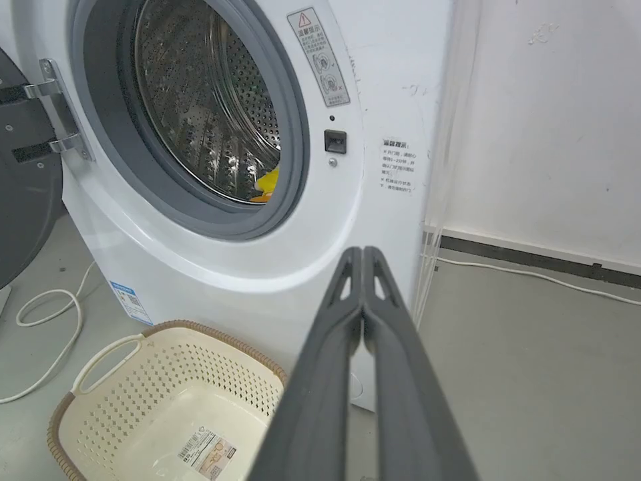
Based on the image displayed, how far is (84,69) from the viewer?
1.387 ft

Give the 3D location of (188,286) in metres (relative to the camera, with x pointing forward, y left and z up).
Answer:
(0.570, 0.220, -0.076)

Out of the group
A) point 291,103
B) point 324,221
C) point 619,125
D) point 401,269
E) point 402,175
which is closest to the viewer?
point 402,175

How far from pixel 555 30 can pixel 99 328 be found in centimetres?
116.1

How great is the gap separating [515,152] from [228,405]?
0.801 m

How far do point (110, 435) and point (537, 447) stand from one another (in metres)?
0.696

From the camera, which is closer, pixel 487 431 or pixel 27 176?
pixel 27 176

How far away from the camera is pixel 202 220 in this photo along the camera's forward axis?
492 millimetres

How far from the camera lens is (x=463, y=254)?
905 millimetres

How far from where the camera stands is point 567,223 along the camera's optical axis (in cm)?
73.4

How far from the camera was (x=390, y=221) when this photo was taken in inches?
12.61

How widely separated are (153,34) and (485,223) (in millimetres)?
803

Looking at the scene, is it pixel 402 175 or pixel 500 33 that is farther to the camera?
pixel 500 33

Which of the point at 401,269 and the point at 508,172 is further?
the point at 508,172

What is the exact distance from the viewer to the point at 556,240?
2.516ft

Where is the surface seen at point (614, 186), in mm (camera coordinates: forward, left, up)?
(646, -648, 119)

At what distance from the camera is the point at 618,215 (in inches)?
26.42

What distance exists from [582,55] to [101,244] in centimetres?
97.1

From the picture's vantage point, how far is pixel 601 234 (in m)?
0.710

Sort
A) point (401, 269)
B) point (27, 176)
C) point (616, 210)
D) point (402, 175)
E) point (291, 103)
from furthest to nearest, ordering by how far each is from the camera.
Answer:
point (616, 210), point (27, 176), point (401, 269), point (291, 103), point (402, 175)

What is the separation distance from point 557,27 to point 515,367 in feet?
2.187

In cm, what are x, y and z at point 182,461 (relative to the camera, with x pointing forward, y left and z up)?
(54.0, 22.1, -35.5)

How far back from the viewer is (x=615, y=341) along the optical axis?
0.631 m
